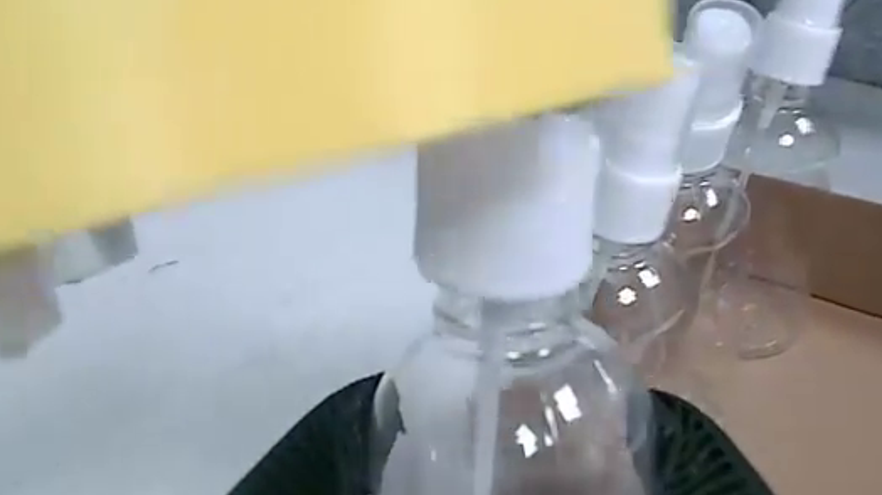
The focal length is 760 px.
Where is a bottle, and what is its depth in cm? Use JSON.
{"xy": [514, 433], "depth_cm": 10.8}
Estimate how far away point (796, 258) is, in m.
0.32
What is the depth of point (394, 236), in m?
0.37
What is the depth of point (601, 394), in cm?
11.3
